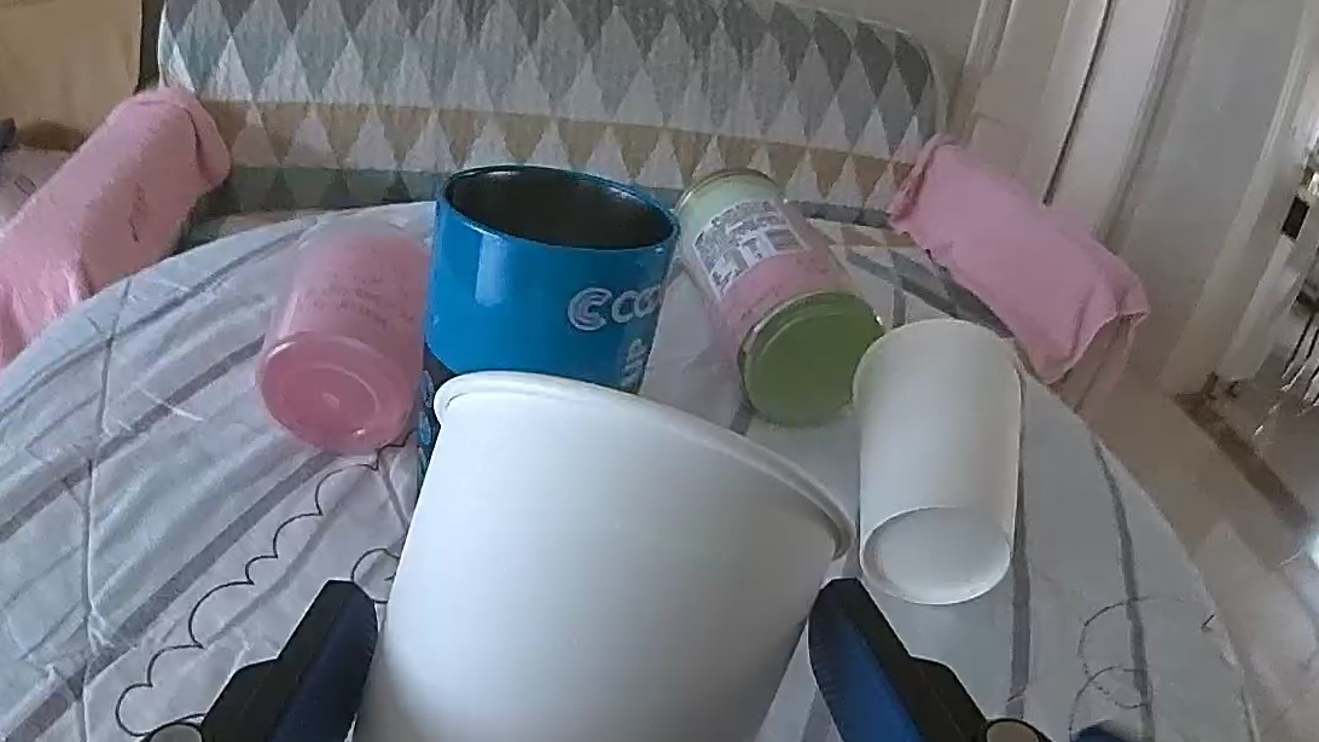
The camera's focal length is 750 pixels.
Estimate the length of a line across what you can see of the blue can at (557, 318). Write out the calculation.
True size ~ 5.9 cm
Edges: (428, 305), (656, 328)
Apparent size = sqrt((656 - 428)**2 + (328 - 305)**2) = 229 px
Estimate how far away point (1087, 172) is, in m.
2.093
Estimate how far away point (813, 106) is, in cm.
134.2
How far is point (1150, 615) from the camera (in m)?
0.230
